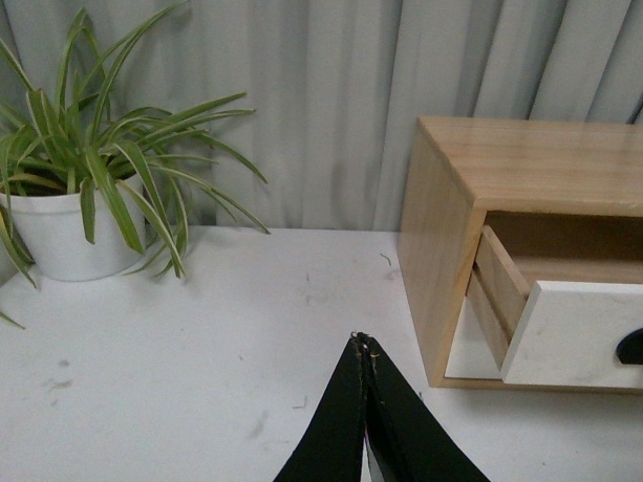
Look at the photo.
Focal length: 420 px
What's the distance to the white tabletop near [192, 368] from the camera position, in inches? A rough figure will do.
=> The white tabletop near [192, 368] sits about 17 inches away.
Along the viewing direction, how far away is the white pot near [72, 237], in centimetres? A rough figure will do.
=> Depth: 51 centimetres.
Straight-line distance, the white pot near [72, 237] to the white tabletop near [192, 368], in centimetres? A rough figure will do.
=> About 23 centimetres.
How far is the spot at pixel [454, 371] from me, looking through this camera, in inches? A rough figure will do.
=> Approximately 16 inches.
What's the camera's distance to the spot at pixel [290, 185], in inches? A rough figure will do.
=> Approximately 26 inches.
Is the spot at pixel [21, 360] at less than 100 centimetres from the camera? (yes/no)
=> yes
